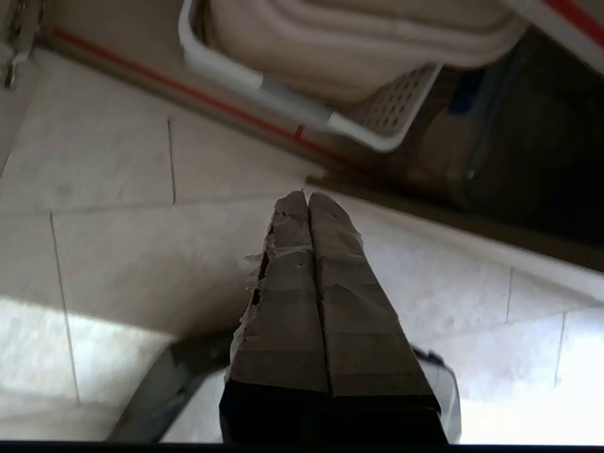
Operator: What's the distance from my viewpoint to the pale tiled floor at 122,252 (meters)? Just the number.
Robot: 0.636
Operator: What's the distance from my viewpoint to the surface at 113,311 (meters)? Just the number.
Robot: 0.649
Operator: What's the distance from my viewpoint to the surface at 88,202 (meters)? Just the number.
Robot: 0.602
